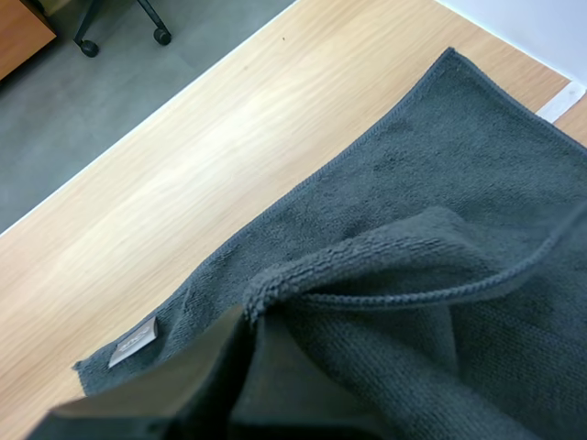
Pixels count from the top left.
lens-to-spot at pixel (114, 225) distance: 27.6 cm
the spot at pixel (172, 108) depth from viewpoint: 30.2 cm
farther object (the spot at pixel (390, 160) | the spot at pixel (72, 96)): The spot at pixel (72, 96)
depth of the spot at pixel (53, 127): 143.1 cm
